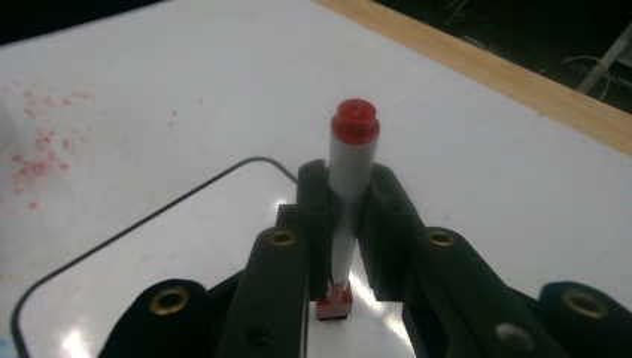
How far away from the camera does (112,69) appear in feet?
0.960

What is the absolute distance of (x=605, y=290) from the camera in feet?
0.581

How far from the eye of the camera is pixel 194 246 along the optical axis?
18.1 centimetres

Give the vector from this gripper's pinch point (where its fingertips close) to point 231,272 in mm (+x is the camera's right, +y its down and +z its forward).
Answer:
(-53, 43, 60)

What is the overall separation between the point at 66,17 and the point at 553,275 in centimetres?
51.6

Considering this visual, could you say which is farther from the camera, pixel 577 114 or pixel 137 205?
pixel 577 114

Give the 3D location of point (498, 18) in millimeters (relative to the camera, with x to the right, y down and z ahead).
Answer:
(865, -756, 1519)

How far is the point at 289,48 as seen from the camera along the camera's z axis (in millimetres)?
326

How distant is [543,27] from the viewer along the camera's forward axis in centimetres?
135.9

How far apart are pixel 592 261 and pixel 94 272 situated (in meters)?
0.279

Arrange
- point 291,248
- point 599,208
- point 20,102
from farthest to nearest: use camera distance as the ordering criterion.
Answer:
point 20,102
point 599,208
point 291,248

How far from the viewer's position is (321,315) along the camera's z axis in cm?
15.2

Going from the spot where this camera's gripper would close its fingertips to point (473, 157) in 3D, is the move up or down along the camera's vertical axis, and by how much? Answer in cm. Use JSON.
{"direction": "up", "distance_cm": 2.2}

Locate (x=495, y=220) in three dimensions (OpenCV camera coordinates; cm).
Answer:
(11.4, 2.6, 20.4)

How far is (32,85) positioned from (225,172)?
202 millimetres

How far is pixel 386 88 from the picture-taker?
0.288 m

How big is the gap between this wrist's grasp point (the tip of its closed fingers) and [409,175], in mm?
126

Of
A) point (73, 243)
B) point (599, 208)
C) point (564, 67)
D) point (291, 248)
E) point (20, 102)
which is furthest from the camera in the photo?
point (564, 67)

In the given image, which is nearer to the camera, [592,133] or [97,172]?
[97,172]

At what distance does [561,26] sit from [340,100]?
59.49 inches

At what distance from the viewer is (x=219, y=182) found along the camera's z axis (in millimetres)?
211

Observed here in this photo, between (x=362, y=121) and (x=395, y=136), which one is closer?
(x=362, y=121)

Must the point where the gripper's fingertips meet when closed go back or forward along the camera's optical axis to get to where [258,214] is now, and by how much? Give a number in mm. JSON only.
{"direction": "forward", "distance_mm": 84}

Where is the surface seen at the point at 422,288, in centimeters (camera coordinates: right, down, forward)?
(2.2, 2.3, 6.8)

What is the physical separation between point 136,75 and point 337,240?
275 millimetres

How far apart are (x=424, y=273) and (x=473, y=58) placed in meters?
0.364

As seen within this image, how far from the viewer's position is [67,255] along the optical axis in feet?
0.586
